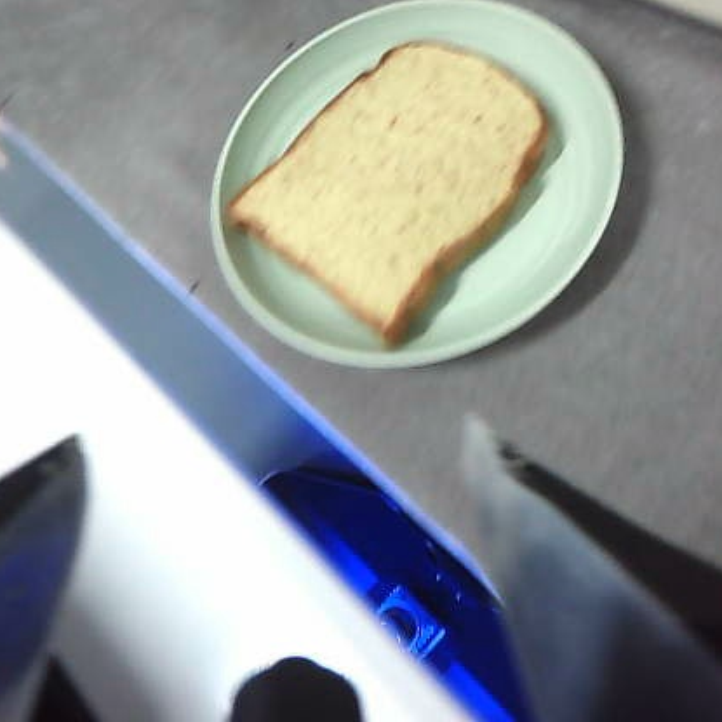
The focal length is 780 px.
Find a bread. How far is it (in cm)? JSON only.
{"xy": [406, 173], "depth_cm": 37.8}
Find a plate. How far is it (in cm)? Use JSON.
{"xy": [561, 213], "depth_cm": 36.4}
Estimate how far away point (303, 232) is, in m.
0.39
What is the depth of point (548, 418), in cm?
33.8
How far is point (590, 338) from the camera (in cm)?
34.2
